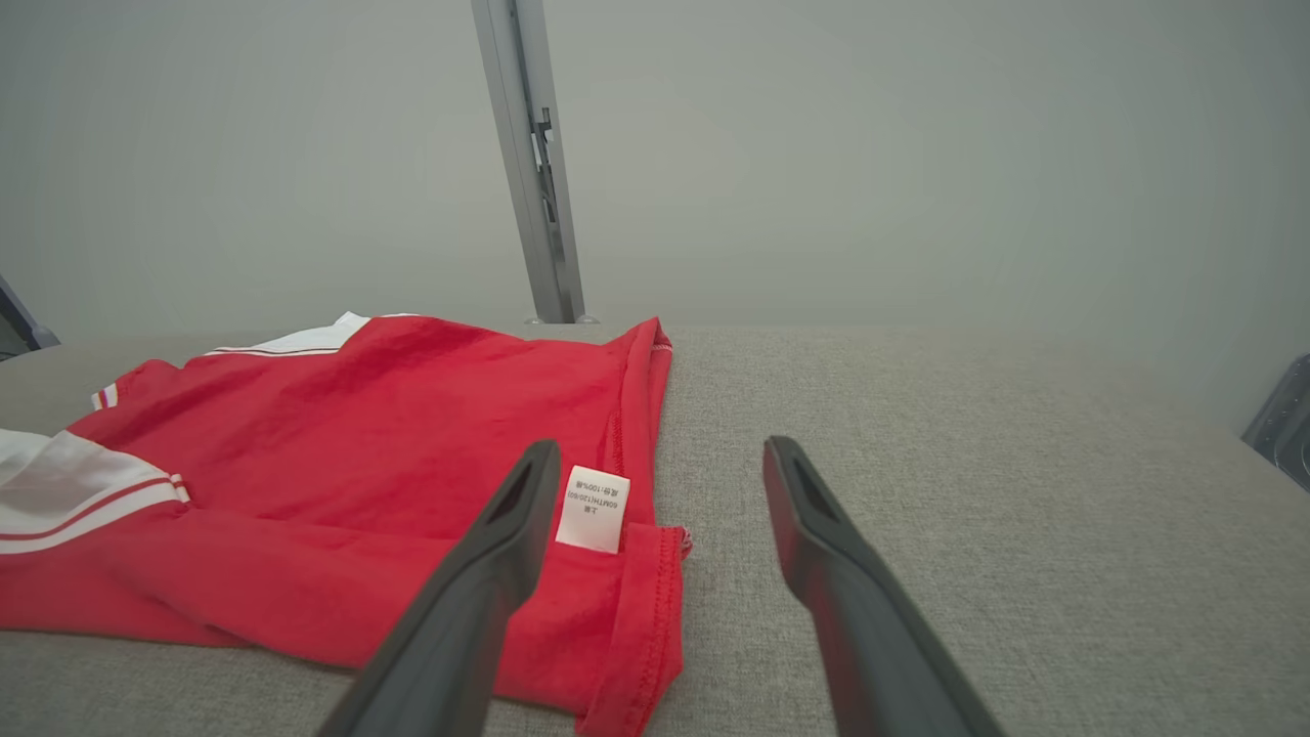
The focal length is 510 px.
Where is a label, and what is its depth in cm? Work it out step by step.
Position in the image: (595, 508)
Endpoints: (586, 547), (602, 472)
Apparent size = √((602 - 586)² + (547 - 472)²) = 77 px
Actual size ≈ 2.9 cm
Depth = focal length × actual size / apparent size = 510 × 2.9 / 77 = 19.2 cm
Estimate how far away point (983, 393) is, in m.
0.306
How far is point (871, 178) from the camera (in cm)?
57.3
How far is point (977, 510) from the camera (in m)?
0.225
